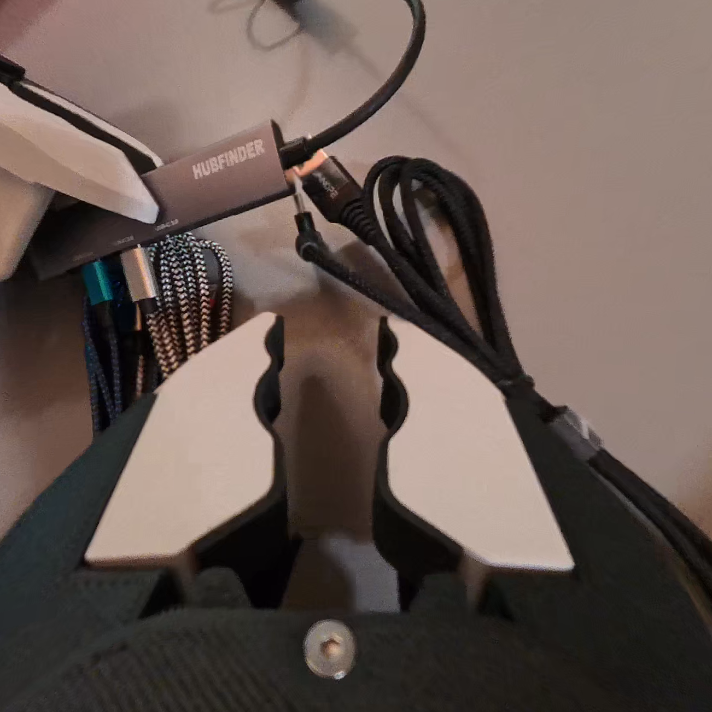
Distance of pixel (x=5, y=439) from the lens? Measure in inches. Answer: 7.0 in
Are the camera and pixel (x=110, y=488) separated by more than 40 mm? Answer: Yes
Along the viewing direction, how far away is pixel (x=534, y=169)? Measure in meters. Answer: 0.161 m
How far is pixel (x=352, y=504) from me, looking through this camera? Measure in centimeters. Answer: 14.5 cm
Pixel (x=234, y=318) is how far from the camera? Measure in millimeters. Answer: 170 mm
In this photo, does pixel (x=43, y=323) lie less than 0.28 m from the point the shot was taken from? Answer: Yes
